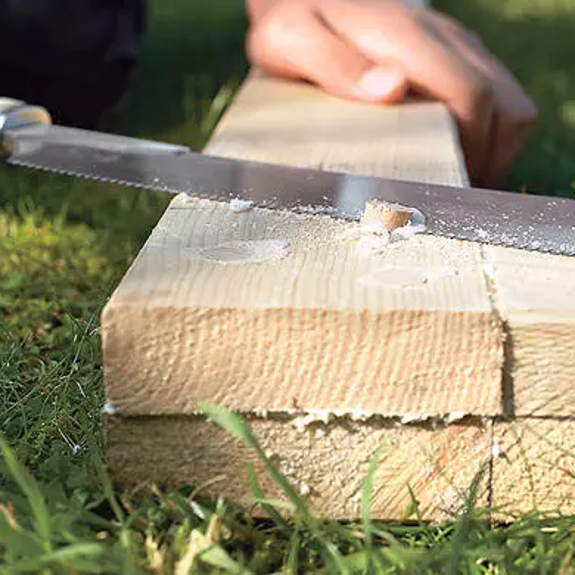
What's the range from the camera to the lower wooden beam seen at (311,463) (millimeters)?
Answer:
372 mm.
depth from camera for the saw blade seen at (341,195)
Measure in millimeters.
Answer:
422 mm.
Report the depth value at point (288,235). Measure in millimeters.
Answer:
399 mm.
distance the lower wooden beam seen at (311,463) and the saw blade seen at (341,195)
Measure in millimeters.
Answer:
82 mm.
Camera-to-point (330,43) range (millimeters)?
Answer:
550 mm.
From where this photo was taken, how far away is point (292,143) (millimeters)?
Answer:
492 mm.
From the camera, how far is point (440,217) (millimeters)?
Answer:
407 mm.
